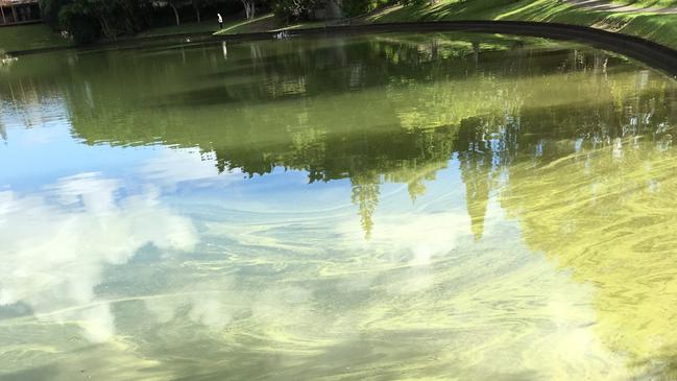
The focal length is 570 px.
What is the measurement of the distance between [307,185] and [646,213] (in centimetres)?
448

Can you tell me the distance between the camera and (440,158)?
9227mm

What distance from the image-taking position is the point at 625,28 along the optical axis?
19250 mm

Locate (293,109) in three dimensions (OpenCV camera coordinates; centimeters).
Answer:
(-109, -198, 1391)

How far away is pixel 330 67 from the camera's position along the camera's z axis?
21.3 metres

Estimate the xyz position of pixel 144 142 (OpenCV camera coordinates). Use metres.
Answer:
(-4.13, -1.02, 12.17)

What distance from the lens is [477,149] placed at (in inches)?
371

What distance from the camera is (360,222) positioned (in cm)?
695

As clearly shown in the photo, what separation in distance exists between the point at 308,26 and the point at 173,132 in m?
32.7

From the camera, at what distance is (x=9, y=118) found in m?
16.8

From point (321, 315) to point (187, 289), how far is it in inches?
59.8

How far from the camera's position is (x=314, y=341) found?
15.5 ft

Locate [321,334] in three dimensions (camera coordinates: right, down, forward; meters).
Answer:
(-0.14, 1.21, 4.82)

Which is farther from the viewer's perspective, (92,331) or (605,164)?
(605,164)

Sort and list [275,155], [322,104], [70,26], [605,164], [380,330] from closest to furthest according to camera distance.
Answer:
1. [380,330]
2. [605,164]
3. [275,155]
4. [322,104]
5. [70,26]

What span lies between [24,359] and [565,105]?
1043 cm

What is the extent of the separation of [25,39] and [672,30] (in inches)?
2305

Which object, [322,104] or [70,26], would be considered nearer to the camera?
[322,104]

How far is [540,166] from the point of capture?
8.20 m

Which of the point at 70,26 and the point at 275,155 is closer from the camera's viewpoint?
the point at 275,155

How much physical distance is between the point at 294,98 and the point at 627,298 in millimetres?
11580

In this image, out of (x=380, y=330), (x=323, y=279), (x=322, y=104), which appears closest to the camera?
(x=380, y=330)

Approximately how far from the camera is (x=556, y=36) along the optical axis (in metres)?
23.2
